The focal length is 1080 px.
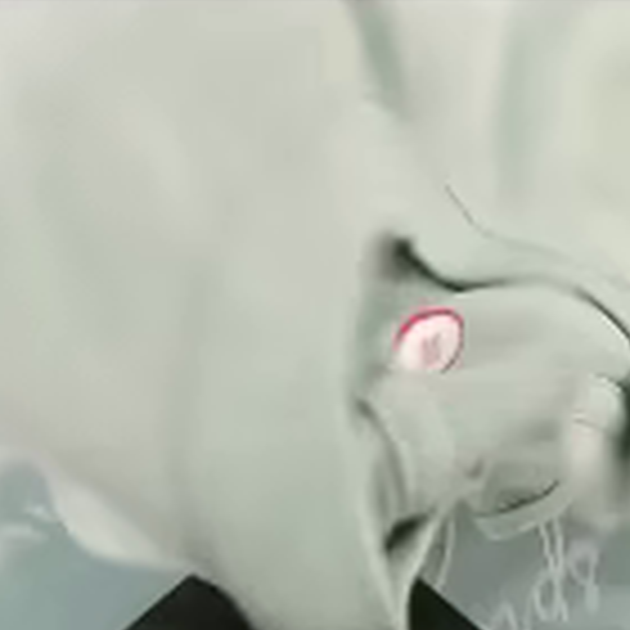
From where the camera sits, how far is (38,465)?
31.3 centimetres

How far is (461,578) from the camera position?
357 mm

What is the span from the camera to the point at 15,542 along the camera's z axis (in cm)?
31.8

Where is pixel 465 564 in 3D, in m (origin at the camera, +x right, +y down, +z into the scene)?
(0.050, 0.084, 0.357)

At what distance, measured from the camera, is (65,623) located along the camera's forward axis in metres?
0.32

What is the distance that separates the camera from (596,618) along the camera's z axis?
37.0 centimetres

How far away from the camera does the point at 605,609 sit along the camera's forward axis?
37.1 centimetres

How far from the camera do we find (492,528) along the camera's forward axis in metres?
0.36

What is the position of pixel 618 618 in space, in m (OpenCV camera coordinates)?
(0.107, 0.107, 0.373)

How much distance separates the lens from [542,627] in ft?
1.20

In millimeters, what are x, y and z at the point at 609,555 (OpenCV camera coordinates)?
(103, 84, 373)

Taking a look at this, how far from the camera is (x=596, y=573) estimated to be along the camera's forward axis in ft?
1.22
